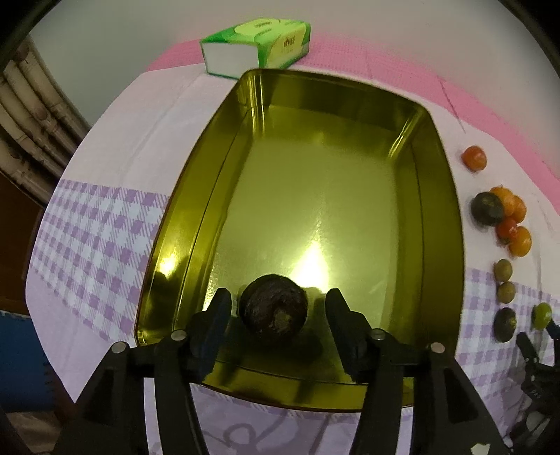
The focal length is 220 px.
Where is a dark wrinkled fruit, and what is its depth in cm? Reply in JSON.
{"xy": [275, 310], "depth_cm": 11.0}
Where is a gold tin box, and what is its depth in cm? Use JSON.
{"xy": [445, 217], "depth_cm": 12.0}
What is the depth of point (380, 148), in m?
0.178
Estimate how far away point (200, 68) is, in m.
0.242
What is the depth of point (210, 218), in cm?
15.5
